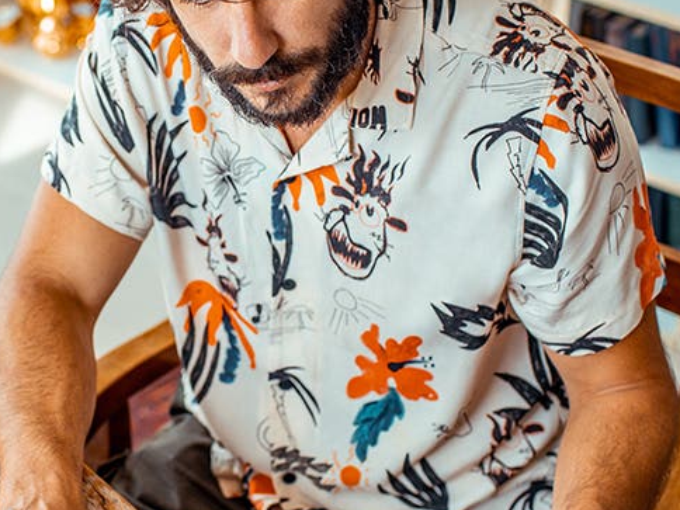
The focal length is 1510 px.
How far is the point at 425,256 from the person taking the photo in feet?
4.88

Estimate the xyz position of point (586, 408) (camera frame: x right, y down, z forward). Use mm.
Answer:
(240, 150, 1503)

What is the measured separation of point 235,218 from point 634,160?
0.40m

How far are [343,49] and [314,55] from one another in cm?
3

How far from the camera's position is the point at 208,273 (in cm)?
162

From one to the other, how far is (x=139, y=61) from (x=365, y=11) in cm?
27

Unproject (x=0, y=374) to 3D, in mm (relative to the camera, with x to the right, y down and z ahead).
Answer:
(-339, 119, 1488)

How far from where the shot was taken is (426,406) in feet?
5.17

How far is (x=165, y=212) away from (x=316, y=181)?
200 millimetres

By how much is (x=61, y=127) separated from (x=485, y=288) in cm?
50

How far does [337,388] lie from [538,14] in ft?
1.41

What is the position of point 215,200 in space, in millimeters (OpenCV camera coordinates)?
(-129, -57, 1566)

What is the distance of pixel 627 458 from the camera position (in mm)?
1454

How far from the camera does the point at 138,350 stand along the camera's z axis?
169 cm

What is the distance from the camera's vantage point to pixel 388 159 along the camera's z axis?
4.83 feet

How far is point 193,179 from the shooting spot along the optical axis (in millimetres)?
1570

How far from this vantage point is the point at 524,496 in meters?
1.64

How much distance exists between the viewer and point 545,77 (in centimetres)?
144
